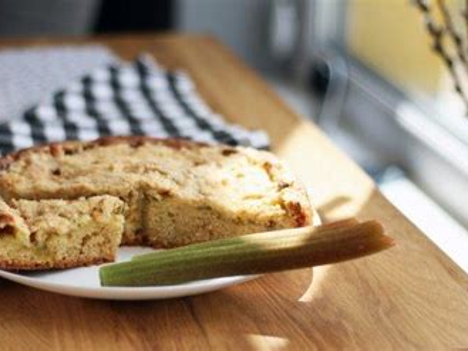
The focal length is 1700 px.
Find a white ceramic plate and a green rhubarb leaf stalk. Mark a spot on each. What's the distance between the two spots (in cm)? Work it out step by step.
White ceramic plate: pixel (73, 274), depth ≈ 112.3 cm
Green rhubarb leaf stalk: pixel (251, 255), depth ≈ 109.0 cm
Gap across the image ≈ 11.7 cm
Depth gap = 112.3 - 109.0 = 3.3 cm
Total distance = √(gap across the image² + depth gap²) = √(11.7² + 3.3²) = 12.2 cm
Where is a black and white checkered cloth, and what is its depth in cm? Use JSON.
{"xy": [59, 121], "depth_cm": 147.9}
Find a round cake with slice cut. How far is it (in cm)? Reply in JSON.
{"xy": [123, 199], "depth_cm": 118.8}
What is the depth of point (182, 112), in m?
1.517
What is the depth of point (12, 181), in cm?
120.1
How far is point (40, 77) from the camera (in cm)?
166.5
